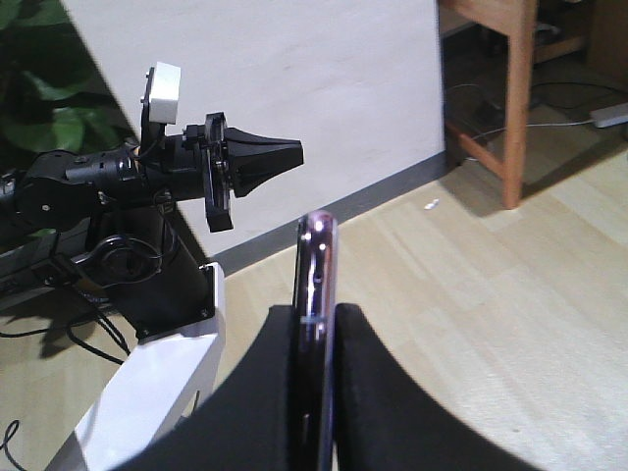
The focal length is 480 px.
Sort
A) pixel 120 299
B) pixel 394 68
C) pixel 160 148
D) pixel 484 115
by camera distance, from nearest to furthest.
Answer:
pixel 160 148, pixel 120 299, pixel 394 68, pixel 484 115

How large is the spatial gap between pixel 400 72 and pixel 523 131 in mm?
384

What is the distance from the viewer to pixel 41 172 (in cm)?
40.5

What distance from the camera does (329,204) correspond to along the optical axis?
1.61m

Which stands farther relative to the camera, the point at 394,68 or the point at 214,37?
the point at 394,68

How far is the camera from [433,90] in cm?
150.2

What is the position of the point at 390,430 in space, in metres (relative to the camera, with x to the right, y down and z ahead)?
(0.010, 0.029, 0.068)

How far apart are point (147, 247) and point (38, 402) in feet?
4.34

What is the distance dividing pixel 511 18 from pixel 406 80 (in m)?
0.34

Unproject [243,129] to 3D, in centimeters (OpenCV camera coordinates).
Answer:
(-19.9, -25.0, 134.1)

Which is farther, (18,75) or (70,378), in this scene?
(70,378)

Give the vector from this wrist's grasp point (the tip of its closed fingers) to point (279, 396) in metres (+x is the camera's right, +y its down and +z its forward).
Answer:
(-0.006, -0.002, -0.044)

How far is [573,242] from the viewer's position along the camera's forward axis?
140.3 centimetres

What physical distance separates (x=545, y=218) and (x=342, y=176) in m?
0.63

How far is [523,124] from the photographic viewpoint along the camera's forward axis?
1339mm

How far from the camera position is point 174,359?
1.554 feet

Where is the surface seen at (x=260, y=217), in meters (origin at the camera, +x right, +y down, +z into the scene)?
(-0.177, -0.007, 1.547)

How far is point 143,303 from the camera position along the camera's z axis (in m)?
0.47

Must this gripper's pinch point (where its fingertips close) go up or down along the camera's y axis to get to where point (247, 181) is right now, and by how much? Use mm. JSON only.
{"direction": "up", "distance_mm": 66}

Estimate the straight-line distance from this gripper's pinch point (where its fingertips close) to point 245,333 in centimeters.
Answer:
137.2

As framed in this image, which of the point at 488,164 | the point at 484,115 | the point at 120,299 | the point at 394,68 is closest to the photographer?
the point at 120,299

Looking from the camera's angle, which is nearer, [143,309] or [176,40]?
[143,309]

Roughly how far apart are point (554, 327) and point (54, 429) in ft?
4.51

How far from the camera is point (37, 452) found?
4.327 feet

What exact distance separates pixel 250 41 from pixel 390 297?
79.6 cm

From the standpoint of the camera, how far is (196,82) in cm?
122.0

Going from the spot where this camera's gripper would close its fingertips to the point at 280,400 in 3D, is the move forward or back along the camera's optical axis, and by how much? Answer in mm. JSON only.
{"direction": "back", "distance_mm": 45}
